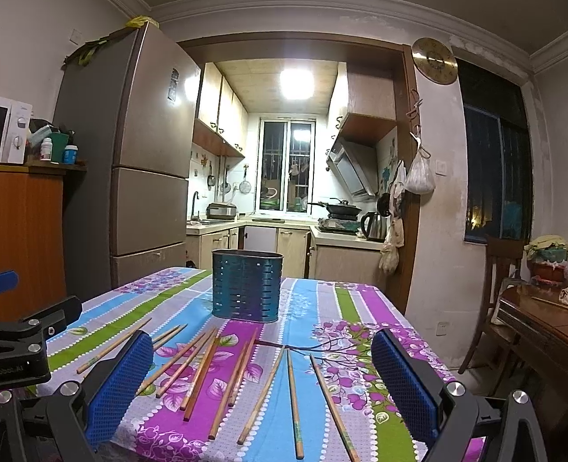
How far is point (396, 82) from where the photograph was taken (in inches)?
61.63

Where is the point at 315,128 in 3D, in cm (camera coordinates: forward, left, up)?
(366.4, -46.4, 146.3)

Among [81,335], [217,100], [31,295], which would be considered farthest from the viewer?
[217,100]

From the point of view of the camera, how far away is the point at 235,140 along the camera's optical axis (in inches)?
121.98

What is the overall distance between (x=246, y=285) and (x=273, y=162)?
11.134ft

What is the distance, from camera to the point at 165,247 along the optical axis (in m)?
1.230

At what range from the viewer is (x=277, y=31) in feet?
4.649

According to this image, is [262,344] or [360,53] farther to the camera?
[360,53]

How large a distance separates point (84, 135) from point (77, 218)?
37.5cm

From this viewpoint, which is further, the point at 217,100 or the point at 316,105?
the point at 316,105

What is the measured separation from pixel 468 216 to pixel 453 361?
1.001 meters

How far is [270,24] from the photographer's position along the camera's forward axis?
55.84 inches

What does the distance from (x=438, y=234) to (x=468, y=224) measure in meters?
0.284

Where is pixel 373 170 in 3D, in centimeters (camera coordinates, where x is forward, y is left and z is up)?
(232.1, -81.0, 55.1)

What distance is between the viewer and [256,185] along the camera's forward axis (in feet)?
12.298

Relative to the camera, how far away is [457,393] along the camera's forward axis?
2.49 inches

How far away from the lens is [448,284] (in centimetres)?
145.1

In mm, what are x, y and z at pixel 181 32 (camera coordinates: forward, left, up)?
(1463, 683, 1450)

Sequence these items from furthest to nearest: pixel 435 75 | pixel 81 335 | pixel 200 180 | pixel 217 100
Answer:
pixel 200 180 → pixel 217 100 → pixel 435 75 → pixel 81 335

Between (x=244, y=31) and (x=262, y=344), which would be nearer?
(x=262, y=344)

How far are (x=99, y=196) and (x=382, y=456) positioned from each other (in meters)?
1.156

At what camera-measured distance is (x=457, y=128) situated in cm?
138.1

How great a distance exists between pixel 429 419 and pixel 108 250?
111.1 cm
